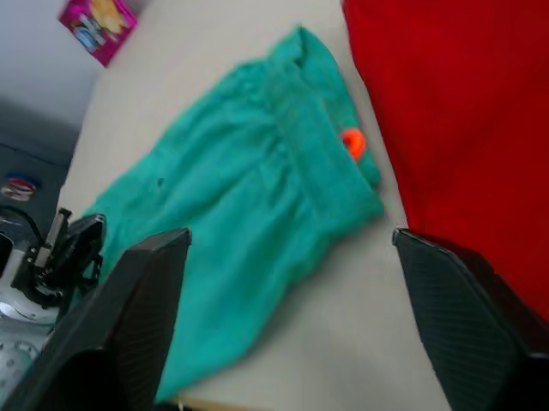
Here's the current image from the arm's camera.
Point (250, 262) appears at a camera distance of 0.189 meters.
In camera coordinates, point (322, 232) has a depth of 0.167 meters.
With point (283, 227) set to zero depth, point (118, 204) sits at 0.200 meters.
Of point (163, 183) and point (351, 130), the camera is closer to point (351, 130).
The vector from point (250, 262) to point (316, 195) has a length of 0.052 meters.
The segment joining point (163, 183) and point (322, 232) has a length of 0.202 meters.
From the lens, point (316, 195) is about 0.177 meters away.
